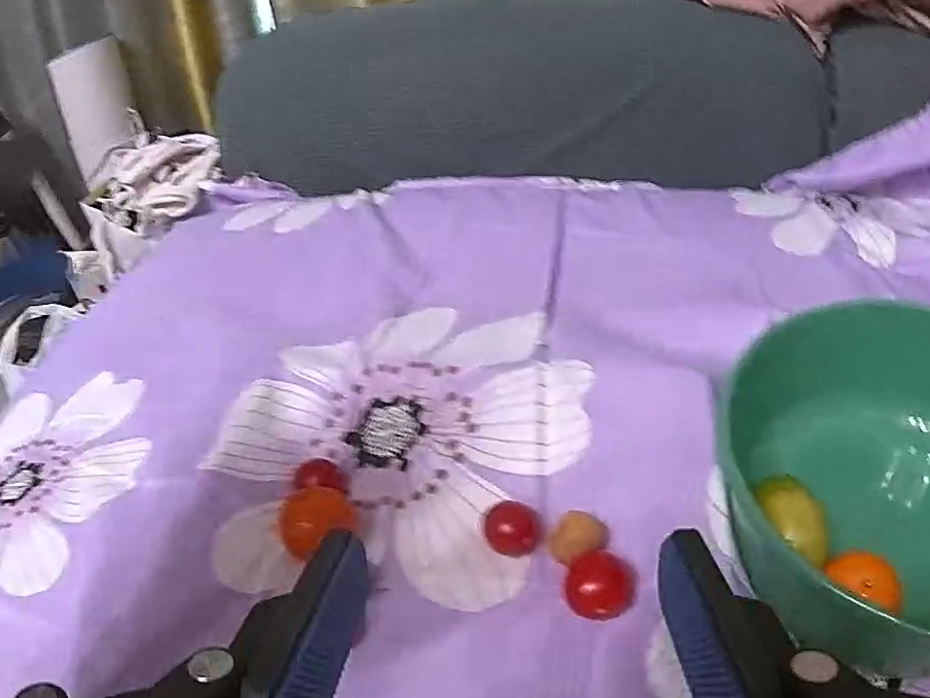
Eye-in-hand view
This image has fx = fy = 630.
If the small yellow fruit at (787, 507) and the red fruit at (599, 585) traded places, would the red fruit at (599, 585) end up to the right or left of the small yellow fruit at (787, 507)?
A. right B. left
A
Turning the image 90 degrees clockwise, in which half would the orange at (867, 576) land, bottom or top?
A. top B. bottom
B
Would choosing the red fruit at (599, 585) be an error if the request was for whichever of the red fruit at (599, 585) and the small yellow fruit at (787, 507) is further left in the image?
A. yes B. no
B
